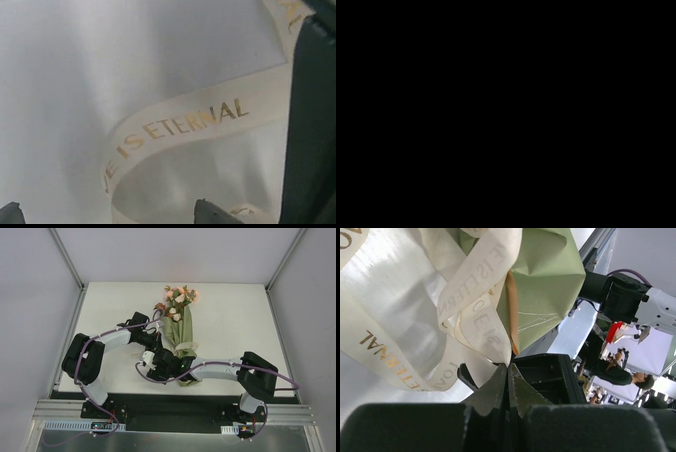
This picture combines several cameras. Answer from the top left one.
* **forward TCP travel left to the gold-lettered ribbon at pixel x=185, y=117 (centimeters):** 5.5
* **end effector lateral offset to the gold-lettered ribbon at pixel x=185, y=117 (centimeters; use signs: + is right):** 3.7
